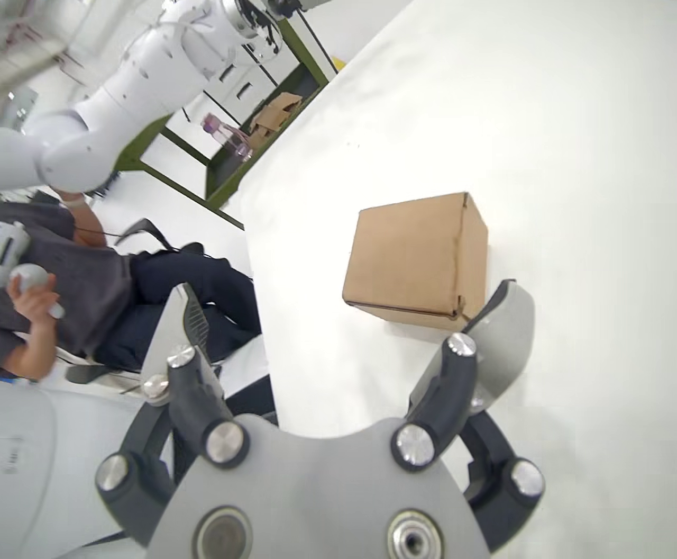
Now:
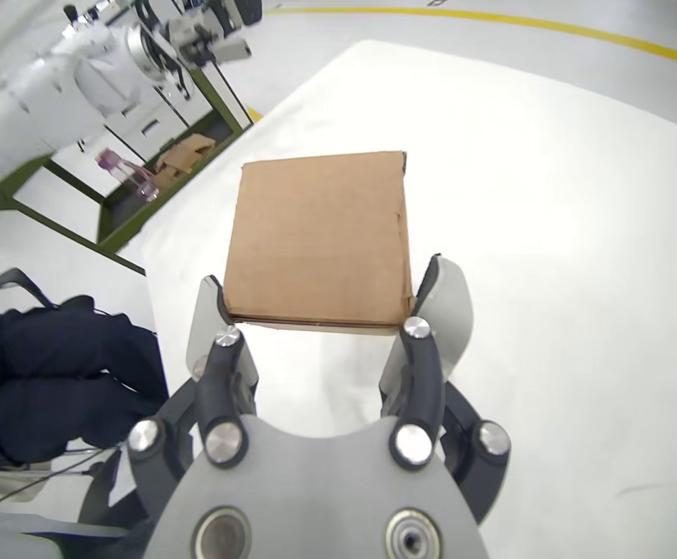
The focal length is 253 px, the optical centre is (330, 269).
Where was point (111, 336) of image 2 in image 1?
[216, 276]
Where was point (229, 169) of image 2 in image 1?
[314, 121]
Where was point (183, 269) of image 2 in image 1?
[273, 217]
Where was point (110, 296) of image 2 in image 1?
[216, 243]
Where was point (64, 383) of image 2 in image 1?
hidden
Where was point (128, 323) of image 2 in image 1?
[229, 266]
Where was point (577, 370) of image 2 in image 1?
out of view
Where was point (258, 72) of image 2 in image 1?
[345, 18]
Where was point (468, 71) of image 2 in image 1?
out of view
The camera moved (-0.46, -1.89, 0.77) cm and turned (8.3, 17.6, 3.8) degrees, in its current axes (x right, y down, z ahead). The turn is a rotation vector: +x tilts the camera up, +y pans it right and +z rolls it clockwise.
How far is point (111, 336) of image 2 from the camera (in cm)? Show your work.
In image 1: (216, 276)
Lens distortion: too large to triangulate
Estimated depth ≈ 61.6 cm
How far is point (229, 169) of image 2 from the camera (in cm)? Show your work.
In image 1: (314, 121)
Lens distortion: small
Without the rotation = (314, 121) rotated by (-8.3, -17.6, -3.8) degrees = (227, 162)
Shift in y = 162 - 169 = -7 px, too small to triangulate
Estimated depth ≈ 46.1 cm
